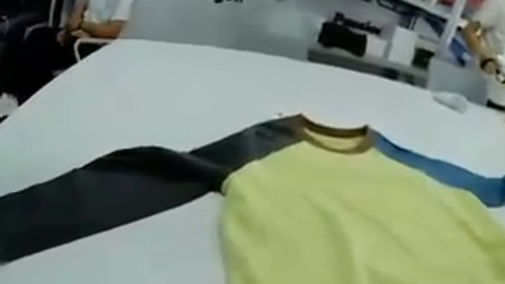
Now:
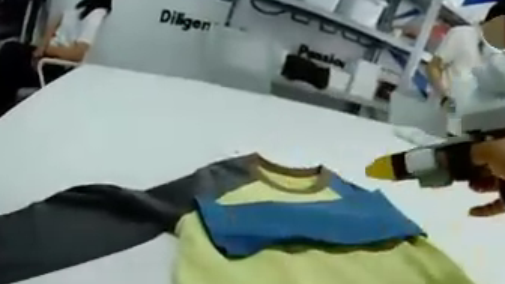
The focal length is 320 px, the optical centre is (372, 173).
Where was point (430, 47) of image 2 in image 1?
[467, 14]
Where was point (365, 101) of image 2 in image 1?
[404, 68]
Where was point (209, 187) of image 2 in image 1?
[254, 147]
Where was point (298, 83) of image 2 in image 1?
[335, 50]
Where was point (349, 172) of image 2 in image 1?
[392, 133]
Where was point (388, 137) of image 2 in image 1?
[428, 102]
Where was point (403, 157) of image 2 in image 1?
moved
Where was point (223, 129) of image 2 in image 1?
[264, 93]
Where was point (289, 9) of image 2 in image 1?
out of view
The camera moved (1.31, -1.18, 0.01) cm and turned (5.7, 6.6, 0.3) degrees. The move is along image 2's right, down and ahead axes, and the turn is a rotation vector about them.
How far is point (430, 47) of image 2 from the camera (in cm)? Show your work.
Same point in image 1: (467, 14)
Lens distortion: too large to triangulate
Depth by eye ≈ 289.8 cm
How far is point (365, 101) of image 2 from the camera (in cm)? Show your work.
Same point in image 1: (404, 68)
Lens distortion: small
Without the rotation = (404, 68) rotated by (-5.7, -6.6, -0.3) degrees = (366, 103)
Disparity in y = 103 - 101 = 2 px, too small to triangulate
Depth by eye ≈ 256.2 cm
